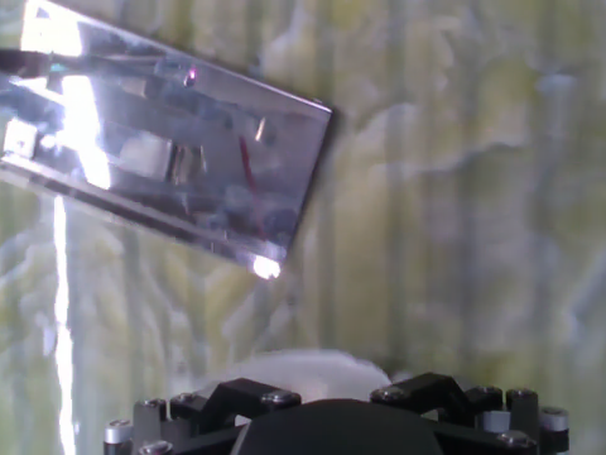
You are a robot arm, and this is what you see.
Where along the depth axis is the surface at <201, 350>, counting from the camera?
around 13.9 in
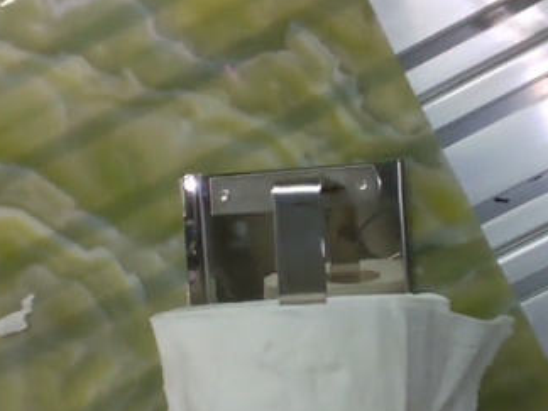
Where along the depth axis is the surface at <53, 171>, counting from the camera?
around 14.7 in
